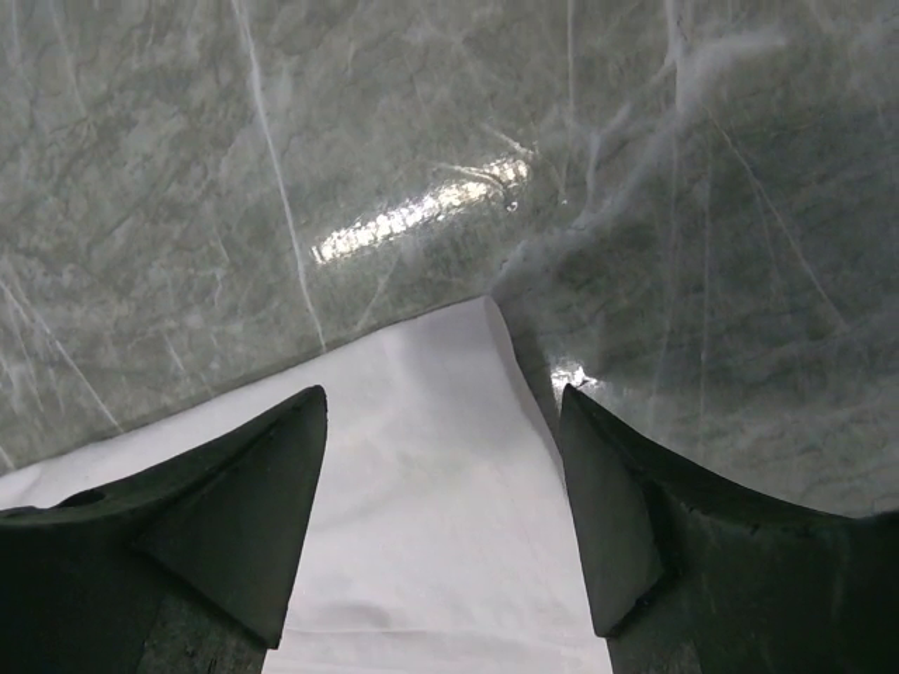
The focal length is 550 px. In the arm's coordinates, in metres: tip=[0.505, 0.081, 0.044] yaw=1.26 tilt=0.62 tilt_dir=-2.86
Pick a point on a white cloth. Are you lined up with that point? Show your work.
White cloth: pixel (441, 567)
Going straight down, the gripper lands at: (477, 364)
Gap right in the image ≈ -0.016 m
Gap up in the image ≈ -0.089 m
Image right, in the arm's axes = (cos(yaw), sin(yaw)) = (cos(1.26), sin(1.26)) = (0.306, 0.952)
Image up, in the arm's axes = (-sin(yaw), cos(yaw)) = (-0.952, 0.306)
Move = gap right * image right + gap up * image up = -0.016 * (0.306, 0.952) + (-0.089) * (-0.952, 0.306) = (0.080, -0.042) m
Goal = tip + move = (0.505, 0.081) + (0.080, -0.042) = (0.585, 0.039) m
Length of the move = sqrt(0.080^2 + (-0.042)^2) = 0.090 m
Lined up (within 0.02 m)? 0.090 >= 0.02, so no
